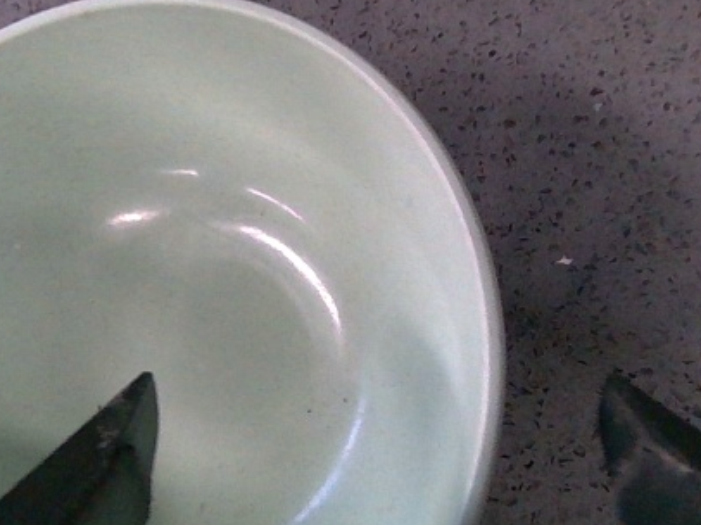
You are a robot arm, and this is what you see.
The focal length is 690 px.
Are the gripper fingertips closer than 240 mm to the bowl seen at (119, 332)?
A: No
B: Yes
Answer: B
